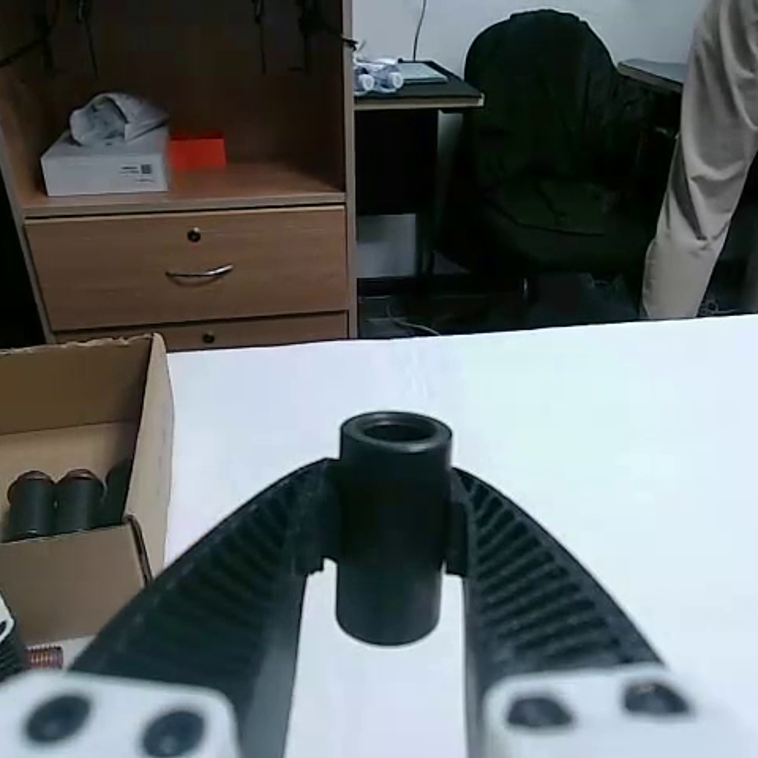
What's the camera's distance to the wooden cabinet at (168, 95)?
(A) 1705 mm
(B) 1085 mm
B
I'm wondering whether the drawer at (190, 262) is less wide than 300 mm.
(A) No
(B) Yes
B
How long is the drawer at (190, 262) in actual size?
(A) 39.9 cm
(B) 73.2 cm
A
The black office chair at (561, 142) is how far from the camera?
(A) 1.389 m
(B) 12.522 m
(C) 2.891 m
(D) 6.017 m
A
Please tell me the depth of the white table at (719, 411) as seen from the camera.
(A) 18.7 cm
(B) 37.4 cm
B
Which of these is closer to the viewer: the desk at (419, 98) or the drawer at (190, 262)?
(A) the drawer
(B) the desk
A
